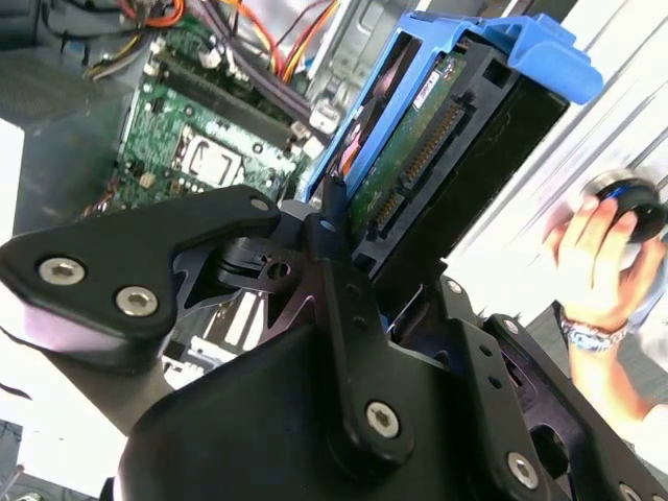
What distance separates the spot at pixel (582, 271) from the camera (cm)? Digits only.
41.1
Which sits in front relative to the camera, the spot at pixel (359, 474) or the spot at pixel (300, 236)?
spot at pixel (359, 474)
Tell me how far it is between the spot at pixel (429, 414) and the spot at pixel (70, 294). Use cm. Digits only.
6.6
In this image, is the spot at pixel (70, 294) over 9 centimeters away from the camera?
no
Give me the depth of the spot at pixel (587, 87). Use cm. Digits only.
9.0
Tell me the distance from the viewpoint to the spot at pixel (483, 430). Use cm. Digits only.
7.3
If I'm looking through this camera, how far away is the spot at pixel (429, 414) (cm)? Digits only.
7.8
